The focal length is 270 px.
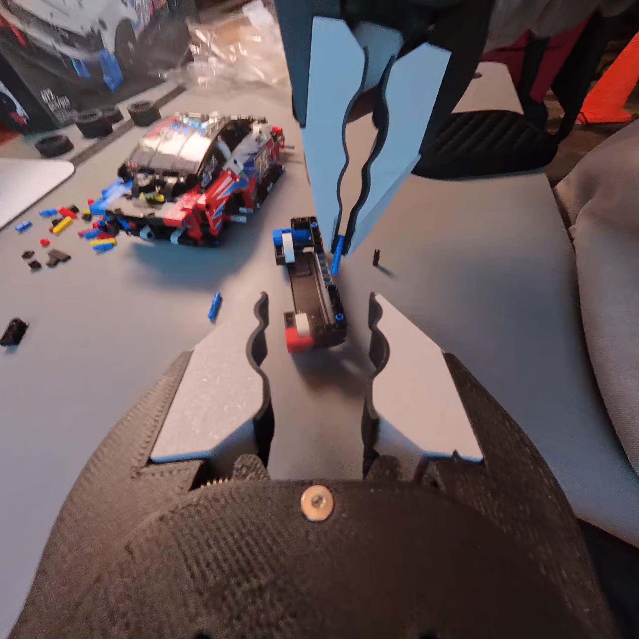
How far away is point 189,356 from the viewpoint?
0.090 meters

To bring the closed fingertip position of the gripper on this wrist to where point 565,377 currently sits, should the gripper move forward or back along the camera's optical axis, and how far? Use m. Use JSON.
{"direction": "forward", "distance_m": 0.022}

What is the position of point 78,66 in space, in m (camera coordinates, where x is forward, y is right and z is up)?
(0.424, -0.381, 0.399)

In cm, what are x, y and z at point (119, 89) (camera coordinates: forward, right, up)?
(48.1, -35.9, 41.3)

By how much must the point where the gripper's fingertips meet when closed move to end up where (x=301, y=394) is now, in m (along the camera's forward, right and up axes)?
(0.024, -0.012, -0.064)

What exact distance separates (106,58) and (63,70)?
0.255 ft

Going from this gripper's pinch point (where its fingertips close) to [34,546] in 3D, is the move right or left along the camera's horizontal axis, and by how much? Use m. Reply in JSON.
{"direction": "left", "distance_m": 0.145}

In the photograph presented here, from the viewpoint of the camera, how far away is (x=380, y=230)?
263 millimetres

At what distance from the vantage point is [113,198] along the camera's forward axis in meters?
0.231

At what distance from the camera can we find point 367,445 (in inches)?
3.09

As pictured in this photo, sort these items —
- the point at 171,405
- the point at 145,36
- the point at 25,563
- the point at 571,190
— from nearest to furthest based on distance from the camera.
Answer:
the point at 171,405, the point at 25,563, the point at 571,190, the point at 145,36

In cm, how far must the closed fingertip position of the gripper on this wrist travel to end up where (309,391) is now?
6.7

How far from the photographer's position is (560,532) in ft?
0.164

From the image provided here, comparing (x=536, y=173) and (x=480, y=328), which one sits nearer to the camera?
(x=480, y=328)

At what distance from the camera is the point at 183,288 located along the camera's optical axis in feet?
0.760

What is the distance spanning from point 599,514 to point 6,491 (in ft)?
1.044

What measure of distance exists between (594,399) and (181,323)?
0.943 feet

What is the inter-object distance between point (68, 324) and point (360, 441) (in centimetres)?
24.3

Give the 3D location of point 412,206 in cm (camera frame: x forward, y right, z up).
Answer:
(28.2, 9.8, 11.9)

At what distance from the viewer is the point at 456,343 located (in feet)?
0.629

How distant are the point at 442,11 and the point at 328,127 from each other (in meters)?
0.064

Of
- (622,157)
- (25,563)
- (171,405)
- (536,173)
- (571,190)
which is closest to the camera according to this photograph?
(171,405)

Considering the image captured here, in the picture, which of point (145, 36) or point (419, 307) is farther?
point (145, 36)

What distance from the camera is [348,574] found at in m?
0.042

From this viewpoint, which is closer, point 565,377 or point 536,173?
point 565,377

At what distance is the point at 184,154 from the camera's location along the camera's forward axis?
232mm

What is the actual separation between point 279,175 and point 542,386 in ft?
1.067
